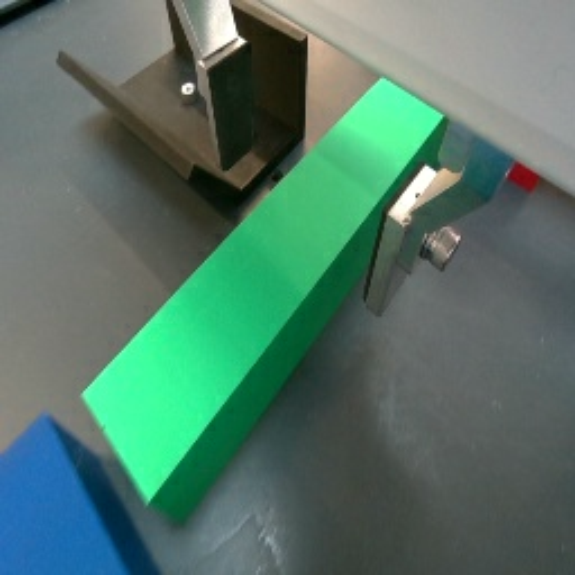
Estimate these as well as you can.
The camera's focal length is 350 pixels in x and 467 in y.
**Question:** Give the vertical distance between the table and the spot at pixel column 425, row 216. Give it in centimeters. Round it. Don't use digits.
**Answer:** six centimetres

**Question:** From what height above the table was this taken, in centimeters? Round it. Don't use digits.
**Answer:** fourteen centimetres

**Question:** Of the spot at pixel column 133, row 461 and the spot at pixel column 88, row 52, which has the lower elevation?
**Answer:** the spot at pixel column 88, row 52

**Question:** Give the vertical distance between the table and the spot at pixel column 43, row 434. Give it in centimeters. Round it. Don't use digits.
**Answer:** four centimetres

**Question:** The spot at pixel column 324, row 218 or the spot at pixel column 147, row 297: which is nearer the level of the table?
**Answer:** the spot at pixel column 147, row 297

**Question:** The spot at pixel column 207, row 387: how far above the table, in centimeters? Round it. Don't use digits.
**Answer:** four centimetres

